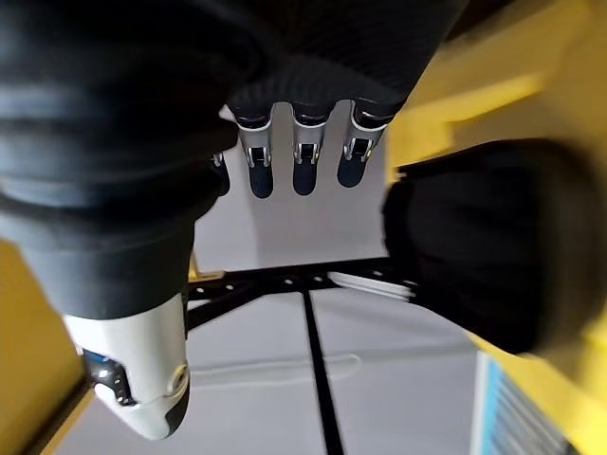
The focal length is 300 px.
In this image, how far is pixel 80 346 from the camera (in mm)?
74

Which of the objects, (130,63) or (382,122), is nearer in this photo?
(130,63)

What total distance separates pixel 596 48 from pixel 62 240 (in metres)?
0.242

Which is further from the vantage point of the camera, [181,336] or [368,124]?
[368,124]

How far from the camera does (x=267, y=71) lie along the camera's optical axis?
71 millimetres

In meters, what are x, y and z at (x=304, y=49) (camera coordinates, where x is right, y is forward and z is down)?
(0.003, 0.065, -0.042)

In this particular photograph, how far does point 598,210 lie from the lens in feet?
0.553

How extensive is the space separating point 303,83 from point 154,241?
0.183 feet

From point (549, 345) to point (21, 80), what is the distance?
287 millimetres

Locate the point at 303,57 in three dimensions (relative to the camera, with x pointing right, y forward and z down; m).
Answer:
(0.003, 0.067, -0.041)

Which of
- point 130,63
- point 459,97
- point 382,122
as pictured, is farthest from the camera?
point 459,97

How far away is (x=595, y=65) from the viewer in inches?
5.96

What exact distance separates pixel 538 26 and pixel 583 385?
0.738 feet

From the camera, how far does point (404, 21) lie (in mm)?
66

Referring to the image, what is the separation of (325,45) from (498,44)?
0.737ft

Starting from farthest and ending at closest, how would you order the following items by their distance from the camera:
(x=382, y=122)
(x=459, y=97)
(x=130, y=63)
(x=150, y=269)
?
(x=459, y=97) > (x=382, y=122) > (x=150, y=269) > (x=130, y=63)

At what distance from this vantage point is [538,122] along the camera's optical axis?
7.62 inches

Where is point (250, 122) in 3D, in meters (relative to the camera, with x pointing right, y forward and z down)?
(-0.018, 0.143, -0.057)

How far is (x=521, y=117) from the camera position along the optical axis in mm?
206

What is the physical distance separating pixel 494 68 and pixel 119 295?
0.922ft

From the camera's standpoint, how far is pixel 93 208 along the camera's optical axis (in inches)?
2.08

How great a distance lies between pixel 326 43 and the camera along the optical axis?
0.216 feet

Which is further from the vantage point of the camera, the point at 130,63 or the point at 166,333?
the point at 166,333
